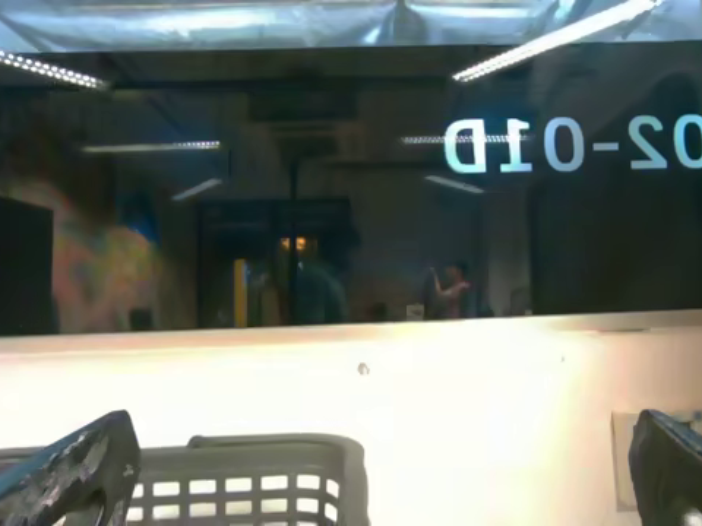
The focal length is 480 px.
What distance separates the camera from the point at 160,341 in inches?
26.91

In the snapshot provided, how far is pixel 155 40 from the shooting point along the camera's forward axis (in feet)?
2.529

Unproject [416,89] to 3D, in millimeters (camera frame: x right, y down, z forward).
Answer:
(102, -269, 729)

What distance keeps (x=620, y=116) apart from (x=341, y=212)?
0.456 m

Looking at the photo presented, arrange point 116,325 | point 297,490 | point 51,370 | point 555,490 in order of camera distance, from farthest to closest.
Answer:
point 116,325 → point 51,370 → point 555,490 → point 297,490

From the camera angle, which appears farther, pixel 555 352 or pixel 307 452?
pixel 555 352

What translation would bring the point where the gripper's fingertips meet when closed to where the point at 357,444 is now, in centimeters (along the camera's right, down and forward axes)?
(0.0, 14.5, 37.4)

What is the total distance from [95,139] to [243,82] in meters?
0.251

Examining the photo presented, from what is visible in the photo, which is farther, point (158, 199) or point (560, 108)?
point (158, 199)

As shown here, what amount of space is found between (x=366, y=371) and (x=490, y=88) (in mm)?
468

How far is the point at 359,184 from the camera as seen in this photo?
29.00 inches

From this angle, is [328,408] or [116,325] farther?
[116,325]

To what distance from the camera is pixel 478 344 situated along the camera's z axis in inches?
25.68

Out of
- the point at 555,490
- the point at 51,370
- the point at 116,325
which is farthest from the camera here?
the point at 116,325

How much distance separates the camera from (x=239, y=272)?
740 mm

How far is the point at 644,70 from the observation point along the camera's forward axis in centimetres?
69.5

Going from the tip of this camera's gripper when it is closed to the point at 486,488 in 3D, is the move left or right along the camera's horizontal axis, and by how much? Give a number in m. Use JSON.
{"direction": "right", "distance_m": 0.176}

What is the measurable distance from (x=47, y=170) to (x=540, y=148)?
0.769 m

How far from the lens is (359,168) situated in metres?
0.738

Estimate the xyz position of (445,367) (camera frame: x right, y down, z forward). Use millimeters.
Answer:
(132, 145, 651)

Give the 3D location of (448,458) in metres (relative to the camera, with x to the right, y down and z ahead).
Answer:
(0.133, 0.265, 0.635)

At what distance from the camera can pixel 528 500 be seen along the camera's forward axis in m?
0.622

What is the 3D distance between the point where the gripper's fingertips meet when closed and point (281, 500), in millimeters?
459

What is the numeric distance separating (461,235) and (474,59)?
0.275 m

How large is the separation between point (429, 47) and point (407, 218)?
0.268m

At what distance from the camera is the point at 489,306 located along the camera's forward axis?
699mm

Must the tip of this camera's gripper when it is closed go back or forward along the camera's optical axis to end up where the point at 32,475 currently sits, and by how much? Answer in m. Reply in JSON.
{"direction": "back", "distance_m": 0.025}
